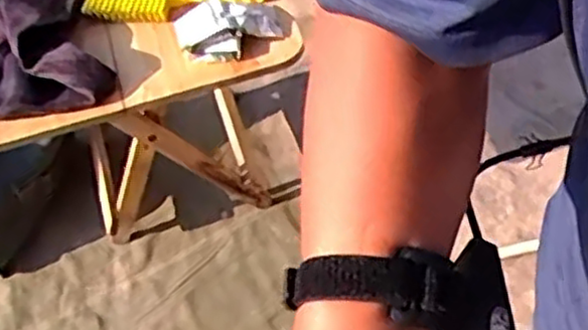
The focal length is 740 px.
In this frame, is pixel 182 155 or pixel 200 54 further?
pixel 182 155

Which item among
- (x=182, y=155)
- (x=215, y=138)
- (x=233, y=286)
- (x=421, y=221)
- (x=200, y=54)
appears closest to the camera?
(x=421, y=221)

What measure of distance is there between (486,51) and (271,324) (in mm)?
1005

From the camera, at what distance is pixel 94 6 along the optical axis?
3.310 feet

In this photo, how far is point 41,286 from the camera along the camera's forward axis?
1.37 metres

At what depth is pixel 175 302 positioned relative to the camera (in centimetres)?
127.2

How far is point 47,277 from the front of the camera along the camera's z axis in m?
1.38

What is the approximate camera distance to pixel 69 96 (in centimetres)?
95.5

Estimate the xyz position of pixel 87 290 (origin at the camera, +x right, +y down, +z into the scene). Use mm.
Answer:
(-371, 228, 1374)

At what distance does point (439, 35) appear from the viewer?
0.32 meters

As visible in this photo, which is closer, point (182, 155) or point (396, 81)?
point (396, 81)

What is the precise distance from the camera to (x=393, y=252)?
33.1cm

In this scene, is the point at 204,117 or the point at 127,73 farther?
the point at 204,117

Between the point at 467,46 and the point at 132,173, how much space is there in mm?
974

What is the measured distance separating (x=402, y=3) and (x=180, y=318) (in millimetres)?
1025

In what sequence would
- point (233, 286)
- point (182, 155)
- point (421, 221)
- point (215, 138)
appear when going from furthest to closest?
point (215, 138), point (233, 286), point (182, 155), point (421, 221)

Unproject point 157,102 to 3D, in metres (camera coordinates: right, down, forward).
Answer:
(-0.175, -0.081, 0.985)

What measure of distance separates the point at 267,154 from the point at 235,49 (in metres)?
0.50

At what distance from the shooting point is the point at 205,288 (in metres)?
1.34

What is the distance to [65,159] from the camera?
133.9 centimetres

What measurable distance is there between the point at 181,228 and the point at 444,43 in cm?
111.4

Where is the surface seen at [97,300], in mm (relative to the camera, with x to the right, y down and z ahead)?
(-346, 241, 1343)

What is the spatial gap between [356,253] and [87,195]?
3.971ft
